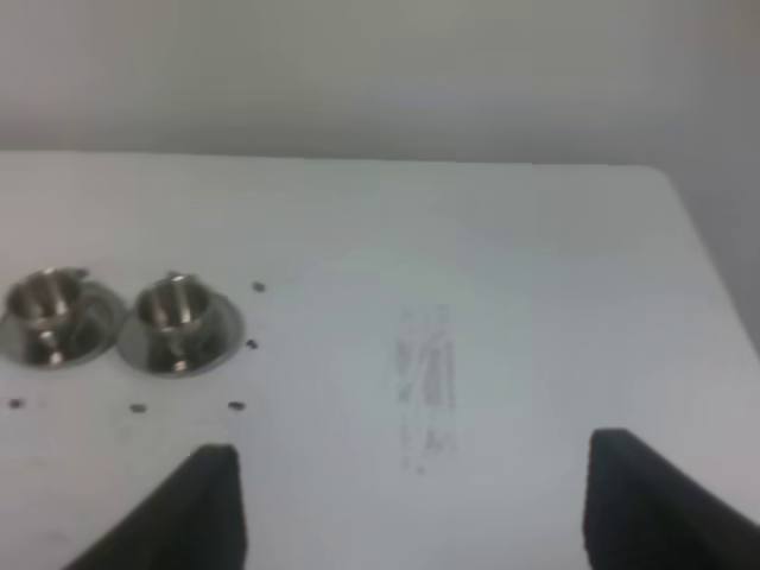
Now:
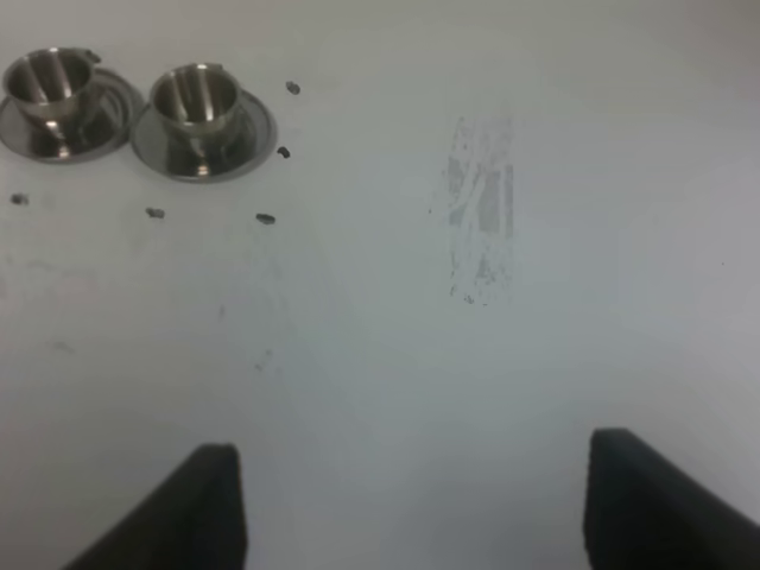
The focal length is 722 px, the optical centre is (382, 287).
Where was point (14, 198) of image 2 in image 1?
[13, 403]
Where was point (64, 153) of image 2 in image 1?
[57, 359]
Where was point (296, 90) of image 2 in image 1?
[262, 289]
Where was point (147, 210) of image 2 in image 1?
[131, 406]
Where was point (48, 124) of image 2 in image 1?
[43, 334]
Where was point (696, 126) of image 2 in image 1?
[606, 300]
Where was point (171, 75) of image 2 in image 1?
[152, 287]
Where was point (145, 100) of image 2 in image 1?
[129, 307]
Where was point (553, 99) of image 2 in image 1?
[483, 283]
